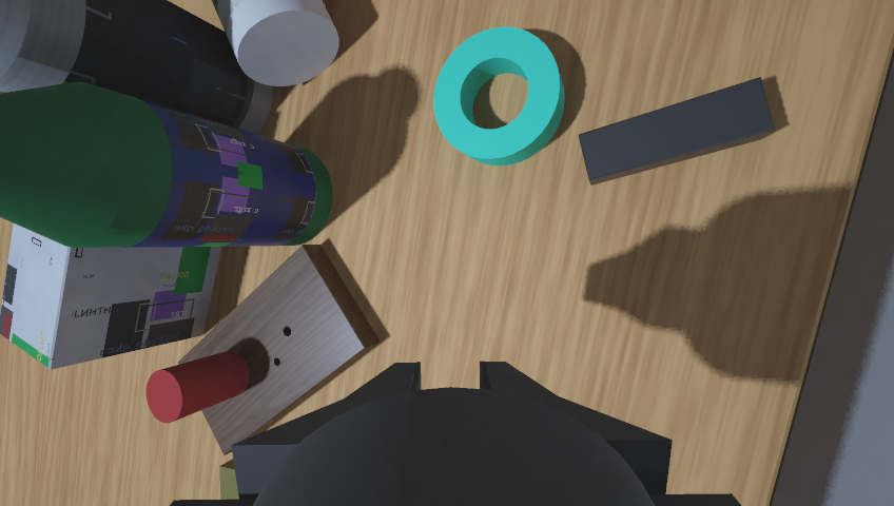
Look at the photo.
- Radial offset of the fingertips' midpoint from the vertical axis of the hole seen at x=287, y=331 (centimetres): 12.9
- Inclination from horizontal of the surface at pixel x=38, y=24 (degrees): 90
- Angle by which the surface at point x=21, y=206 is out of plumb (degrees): 28
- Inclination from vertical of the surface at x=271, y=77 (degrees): 0
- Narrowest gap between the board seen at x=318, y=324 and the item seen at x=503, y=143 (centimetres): 10.1
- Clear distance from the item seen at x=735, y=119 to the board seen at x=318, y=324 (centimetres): 13.9
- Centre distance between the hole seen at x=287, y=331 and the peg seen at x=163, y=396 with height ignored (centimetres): 5.2
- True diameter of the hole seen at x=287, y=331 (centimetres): 0.6
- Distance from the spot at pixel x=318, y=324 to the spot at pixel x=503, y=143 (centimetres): 13.8
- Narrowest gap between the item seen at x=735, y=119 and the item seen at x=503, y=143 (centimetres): 1.3
